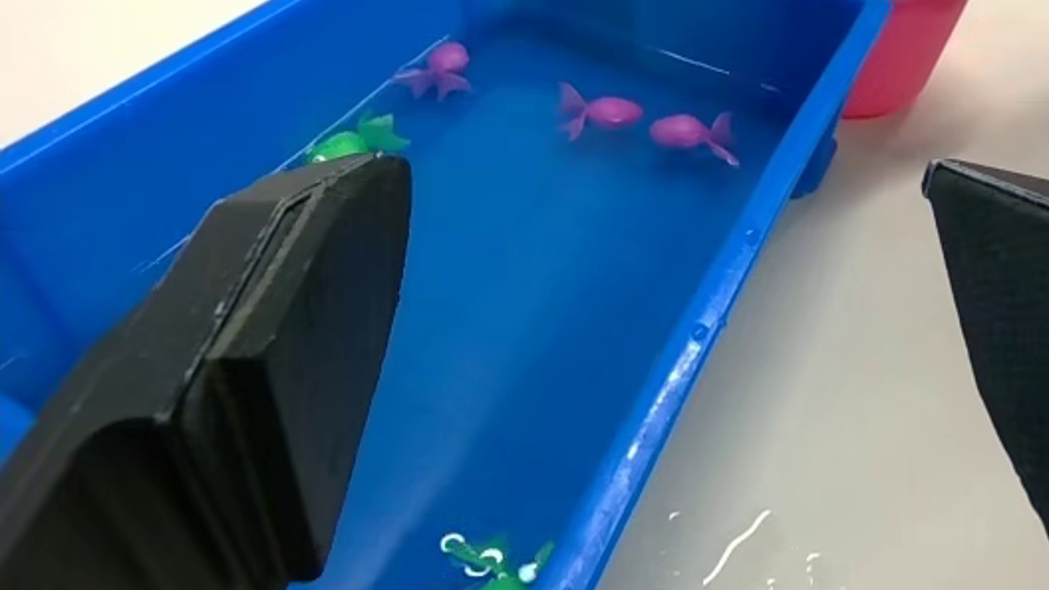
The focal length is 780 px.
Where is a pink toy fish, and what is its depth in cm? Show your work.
Pixel: (608, 110)
Endpoints: (561, 112), (642, 112)
Size in pixels = 642 - 561 = 81 px
Actual size ≈ 3.6 cm
Distance = focal length * actual size / size in pixels = 780 * 3.6 / 81 = 34.7 cm
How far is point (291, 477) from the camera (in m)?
0.06
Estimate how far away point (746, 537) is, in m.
0.23
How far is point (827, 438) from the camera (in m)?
0.25
